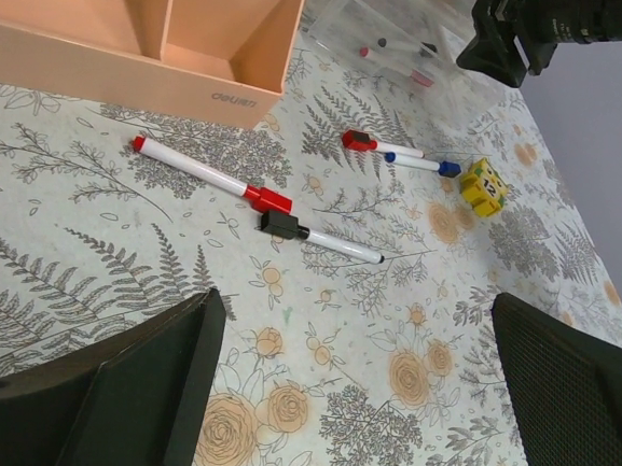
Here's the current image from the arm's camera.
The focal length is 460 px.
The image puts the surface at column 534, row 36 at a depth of 37.5 centimetres.
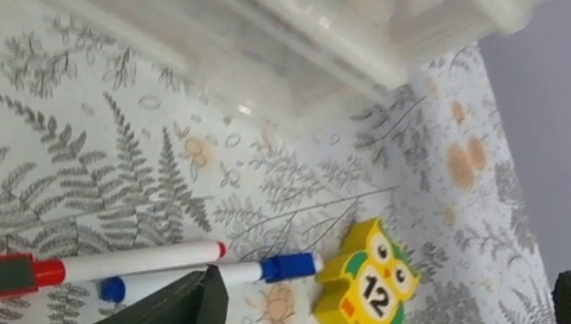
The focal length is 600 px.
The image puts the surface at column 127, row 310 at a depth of 11.8 centimetres.
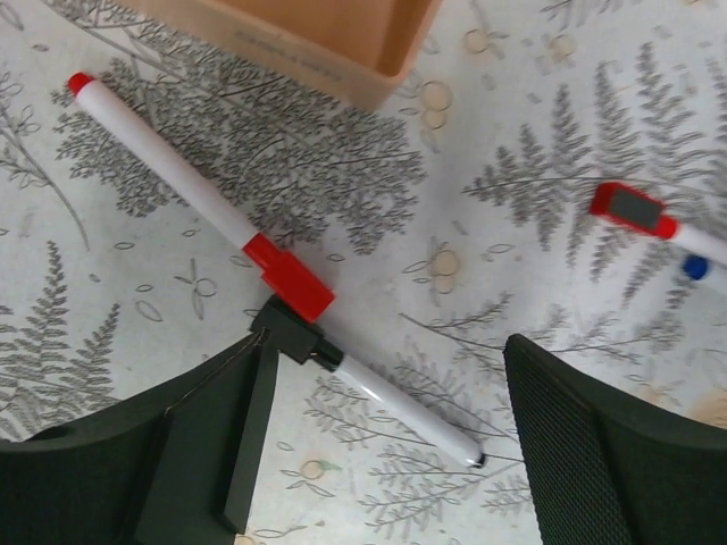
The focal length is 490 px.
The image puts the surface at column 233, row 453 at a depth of 11.1 centimetres.
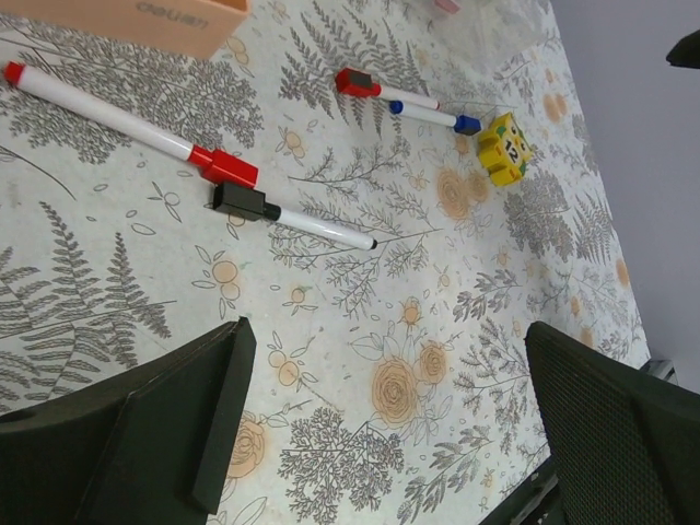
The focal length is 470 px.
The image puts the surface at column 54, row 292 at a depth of 19.0 centimetres.
